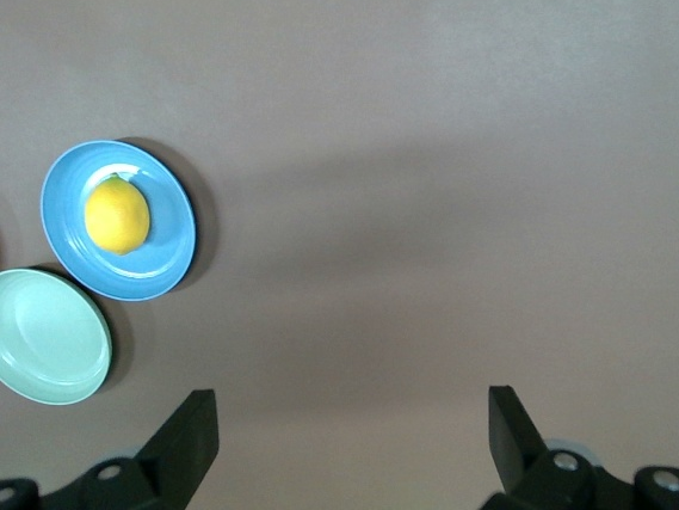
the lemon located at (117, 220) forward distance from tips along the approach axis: 350 mm
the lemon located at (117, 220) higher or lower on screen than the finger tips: higher
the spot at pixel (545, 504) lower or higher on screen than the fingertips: lower
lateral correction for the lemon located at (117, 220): left
